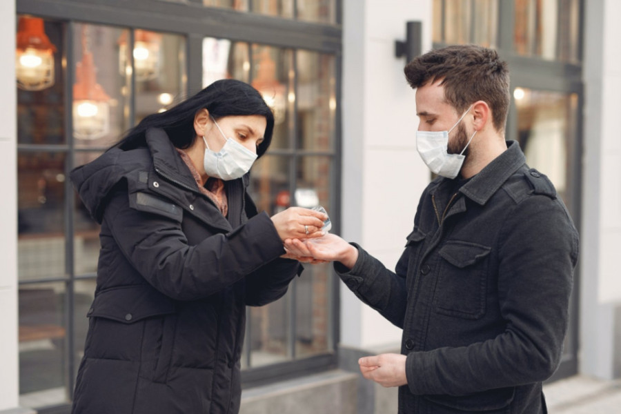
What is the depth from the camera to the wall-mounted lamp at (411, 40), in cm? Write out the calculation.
Edge pixels: (408, 21), (408, 62)
True size across the view ≈ 27.3 cm
Size in pixels = 62 − 21 = 41 px
Focal length ≈ 710 px
Distance = focal length × true size ÷ size in pixels = 710 × 27.3 ÷ 41 = 472.8 cm
